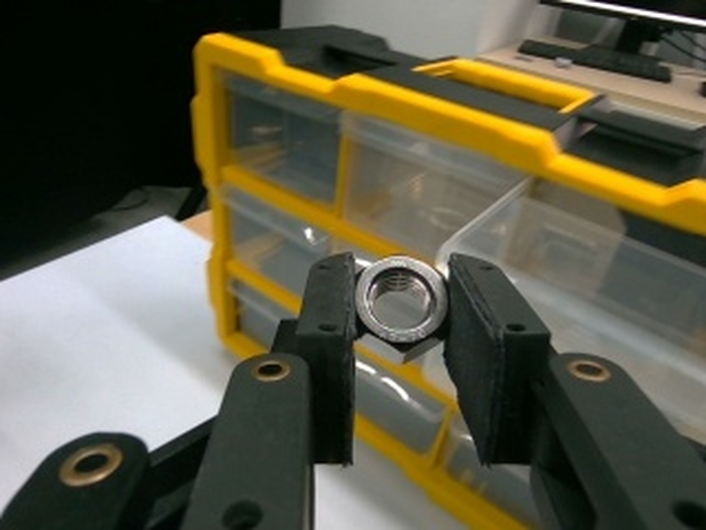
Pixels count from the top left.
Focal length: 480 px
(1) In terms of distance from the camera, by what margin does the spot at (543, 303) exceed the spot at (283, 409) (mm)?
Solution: About 101 millimetres
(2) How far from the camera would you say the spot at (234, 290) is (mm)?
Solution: About 454 millimetres
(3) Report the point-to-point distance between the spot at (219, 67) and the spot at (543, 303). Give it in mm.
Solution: About 291 millimetres
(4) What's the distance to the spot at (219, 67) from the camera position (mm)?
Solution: About 348 millimetres
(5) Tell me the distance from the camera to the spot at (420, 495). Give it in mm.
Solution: About 402 millimetres
